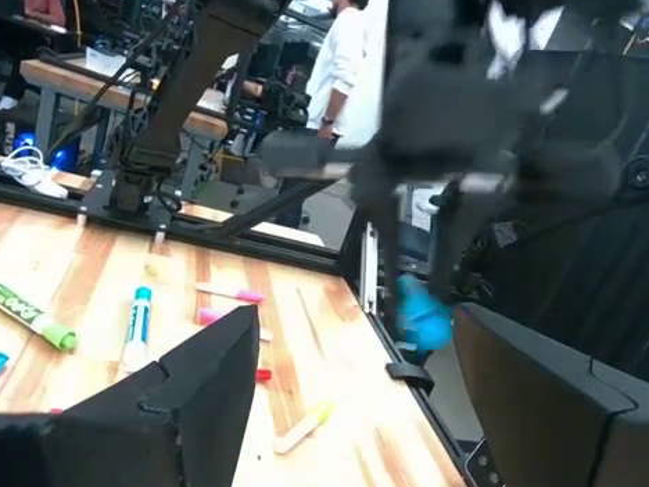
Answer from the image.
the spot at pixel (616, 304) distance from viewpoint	1.981 meters
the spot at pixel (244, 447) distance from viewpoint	0.365 meters
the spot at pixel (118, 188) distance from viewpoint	0.642 meters
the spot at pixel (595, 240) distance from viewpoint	2.124 meters
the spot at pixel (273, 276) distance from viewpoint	0.683 meters
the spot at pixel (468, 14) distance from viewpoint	0.227 meters
